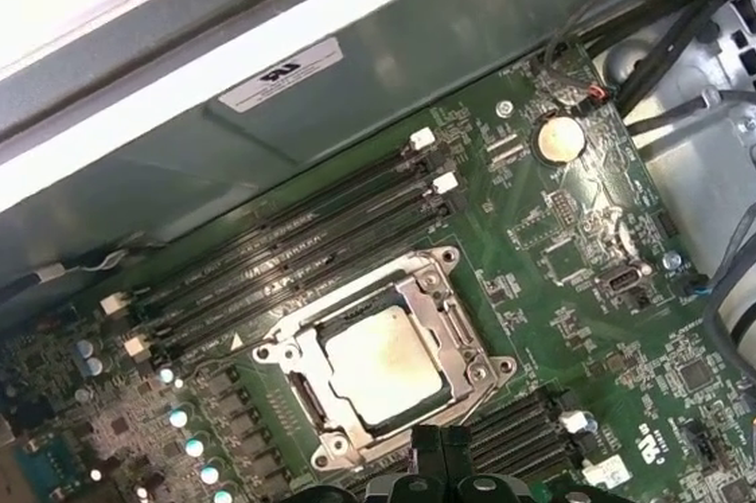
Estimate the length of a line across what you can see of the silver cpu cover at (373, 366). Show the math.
Physical span ≈ 8.1 cm
Opposite edges: (302, 403), (467, 319)
Apparent span = √((467 − 302)² + (403 − 319)²) = 185 px
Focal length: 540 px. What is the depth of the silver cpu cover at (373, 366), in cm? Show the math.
Distance = focal length × physical span ÷ apparent span = 540 × 8.1 ÷ 185 = 23.6 cm
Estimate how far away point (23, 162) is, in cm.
8.9
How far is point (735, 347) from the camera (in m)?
0.232
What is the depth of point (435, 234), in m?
0.238
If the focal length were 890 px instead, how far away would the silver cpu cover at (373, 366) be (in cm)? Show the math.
Distance = focal length × physical span ÷ apparent span = 890 × 8.1 ÷ 185 = 39.0 cm
